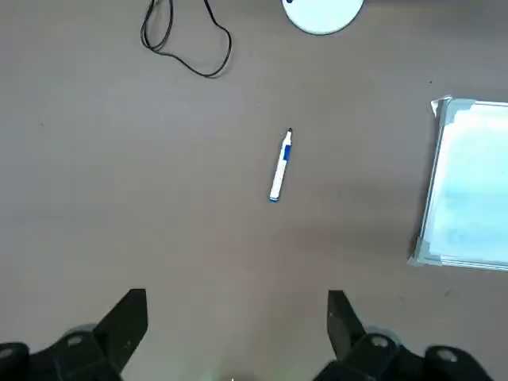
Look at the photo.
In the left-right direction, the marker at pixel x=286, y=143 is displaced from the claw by 6 cm right.
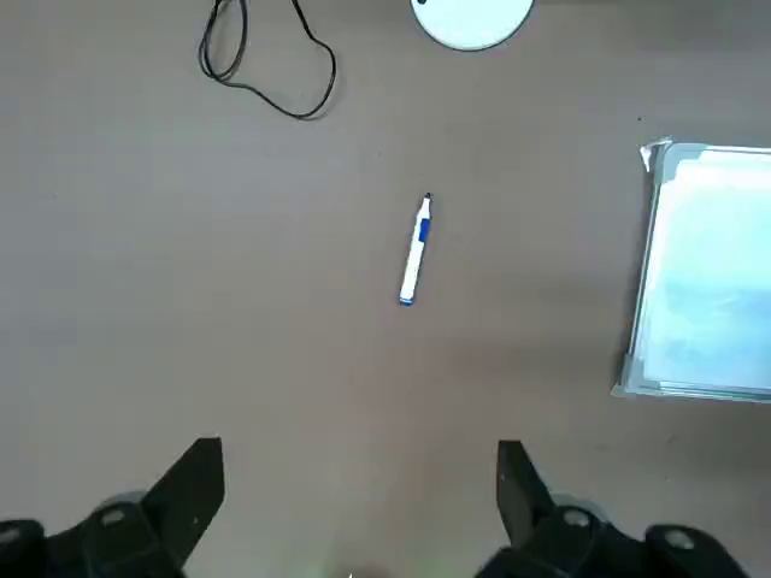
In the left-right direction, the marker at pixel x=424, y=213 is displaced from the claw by 5 cm right.
